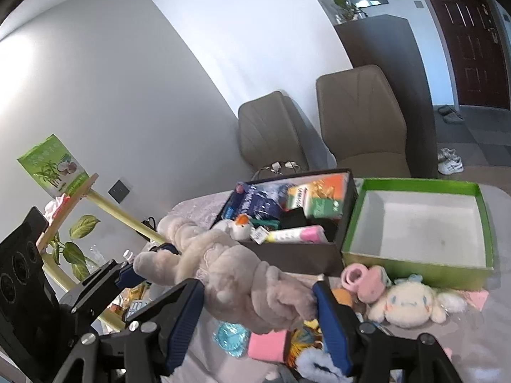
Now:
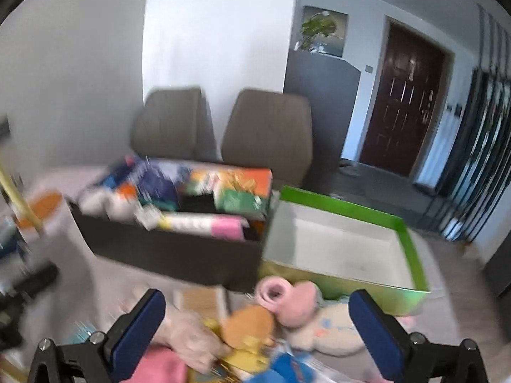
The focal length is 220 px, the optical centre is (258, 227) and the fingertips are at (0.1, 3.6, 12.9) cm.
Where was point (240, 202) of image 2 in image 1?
[324, 207]
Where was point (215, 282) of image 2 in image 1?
[319, 272]
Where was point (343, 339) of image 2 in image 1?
[405, 313]
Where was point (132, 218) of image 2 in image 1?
[248, 236]
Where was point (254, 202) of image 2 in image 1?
[333, 206]
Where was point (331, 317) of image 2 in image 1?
[397, 294]
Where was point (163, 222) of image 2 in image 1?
[269, 236]
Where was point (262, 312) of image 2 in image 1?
[344, 292]
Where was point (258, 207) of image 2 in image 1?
[336, 209]
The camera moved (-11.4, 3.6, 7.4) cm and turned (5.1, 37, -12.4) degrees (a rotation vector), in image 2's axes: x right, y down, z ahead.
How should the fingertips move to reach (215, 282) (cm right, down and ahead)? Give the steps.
Match in image 1: (319, 272)
Lens distortion: small
Corrected for the turn = (319, 272) rotated by (-5.1, -37, 12.4) degrees = (157, 293)
Parallax in x = 157 - 215 = -58 px
Pixels from centre = 157 - 258 = -101 px
Depth = (focal length × move right - pixels from centre × move ahead) / parallax = (220 × (-11.4) - (-101) × 7.4) / (-58) = (-2508 - (-747.4)) / (-58) = -1760.6 / (-58) = 30.4 cm
Right of the camera ≈ -6.1 cm
Down from the camera ≈ 7.8 cm
From the fingertips = (right, down, depth) - fingertips = (-6.1, 7.8, 30.4) - (0.1, 3.6, 12.9) = (-6.2, 4.2, 17.5) cm
Is that point where the fingertips would close? no
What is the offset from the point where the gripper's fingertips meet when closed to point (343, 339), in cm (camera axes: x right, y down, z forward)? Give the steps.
Match in image 1: (405, 313)
Lens distortion: too large to triangulate
Depth ≈ 23.9 cm
Right of the camera ≈ 10.8 cm
Down from the camera ≈ 14.2 cm
From the fingertips = (right, down, depth) - fingertips = (10.8, 14.2, 23.9) - (0.1, 3.6, 12.9) = (10.7, 10.6, 11.0) cm
Is that point where the fingertips would close? no
